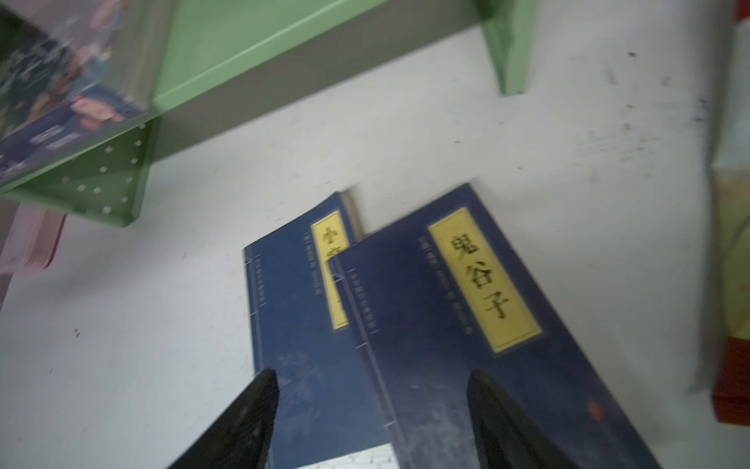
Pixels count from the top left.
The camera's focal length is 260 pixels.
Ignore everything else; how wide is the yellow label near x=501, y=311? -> Around 1.2 inches.
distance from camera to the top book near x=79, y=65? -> Around 7.2 inches.
